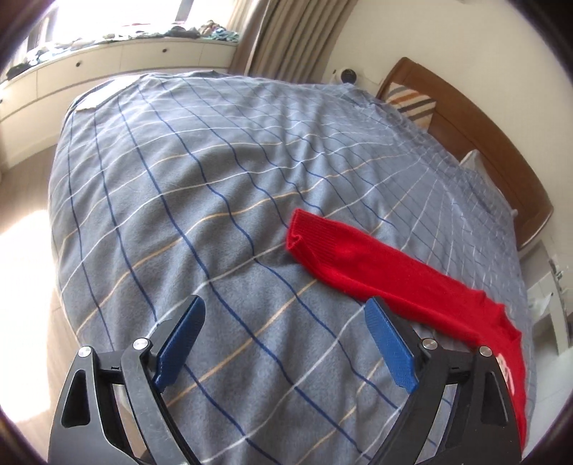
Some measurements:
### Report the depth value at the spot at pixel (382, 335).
8.8 centimeters

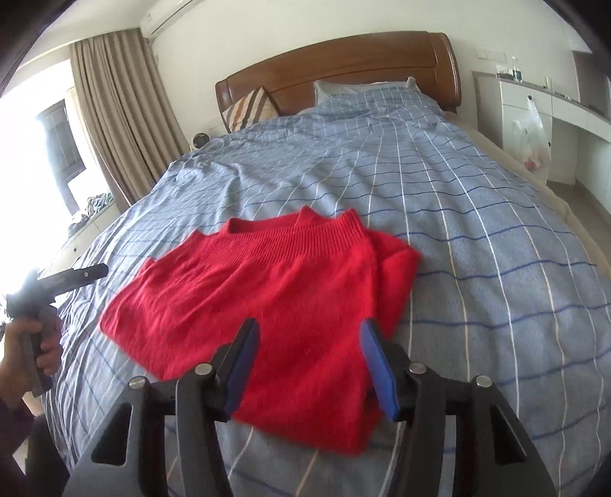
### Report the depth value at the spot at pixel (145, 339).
19.5 centimeters

